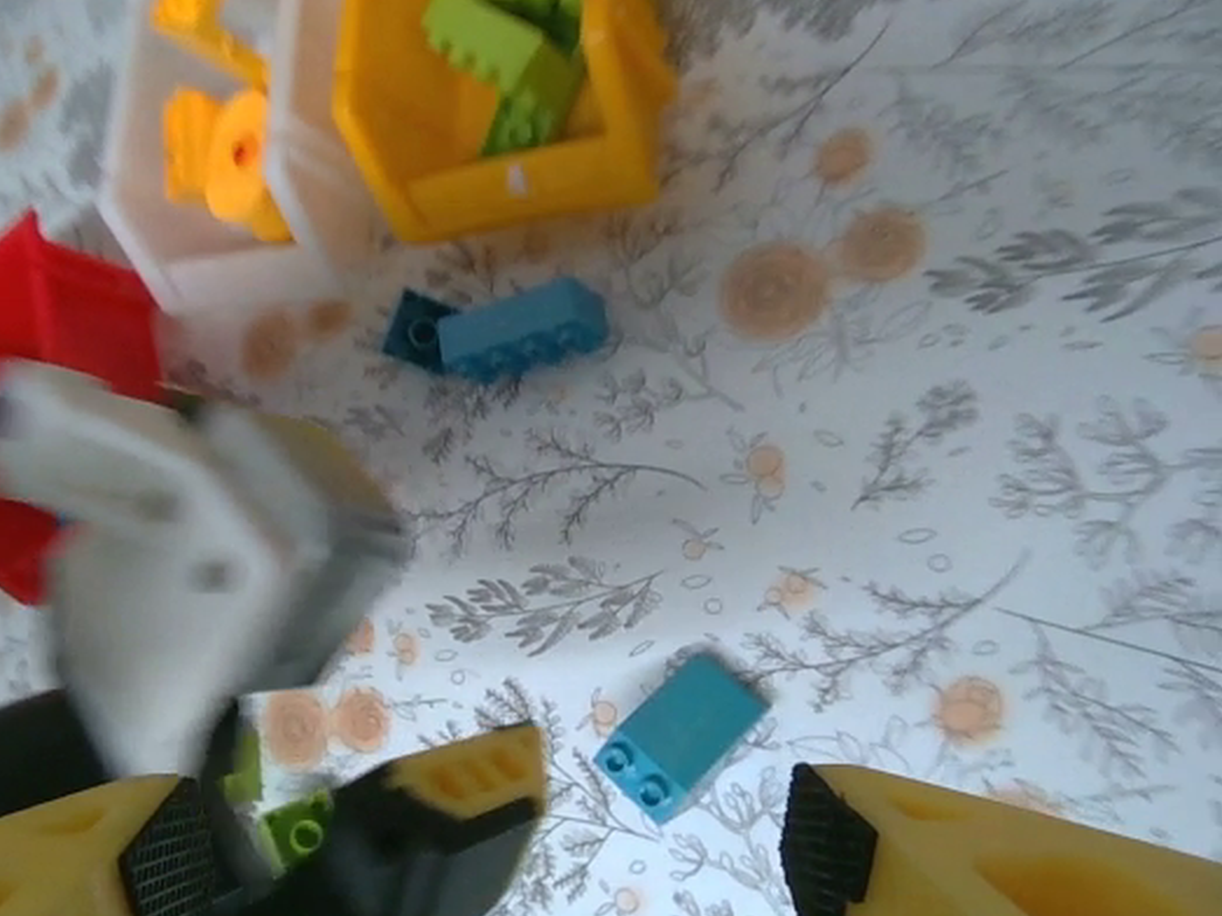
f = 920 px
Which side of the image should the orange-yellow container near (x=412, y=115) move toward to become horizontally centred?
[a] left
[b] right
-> [b]
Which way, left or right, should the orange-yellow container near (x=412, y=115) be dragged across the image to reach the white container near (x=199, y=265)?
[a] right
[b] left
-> [b]
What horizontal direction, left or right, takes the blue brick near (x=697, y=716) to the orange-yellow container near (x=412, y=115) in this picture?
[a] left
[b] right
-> [a]
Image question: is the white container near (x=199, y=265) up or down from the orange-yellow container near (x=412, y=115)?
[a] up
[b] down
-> [b]
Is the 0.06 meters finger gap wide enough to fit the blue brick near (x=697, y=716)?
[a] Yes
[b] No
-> [a]
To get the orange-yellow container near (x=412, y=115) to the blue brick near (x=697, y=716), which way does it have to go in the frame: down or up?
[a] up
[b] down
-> [b]
